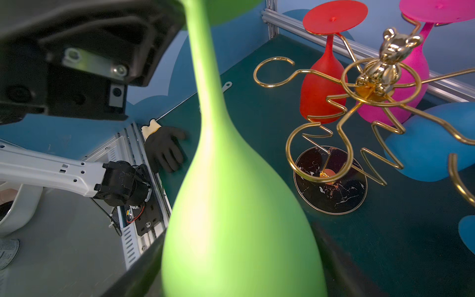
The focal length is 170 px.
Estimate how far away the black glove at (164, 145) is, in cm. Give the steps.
Real span ≈ 14.1 cm
Edges: (163, 168), (165, 126)
Span in the image = √((165 − 163)² + (168 − 126)²) = 42 px
Distance = focal length × real span ÷ span in the image = 170 × 14.1 ÷ 42 = 57.1 cm
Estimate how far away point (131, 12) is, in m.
0.063
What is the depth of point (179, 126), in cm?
61.9
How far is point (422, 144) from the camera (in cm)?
21.4
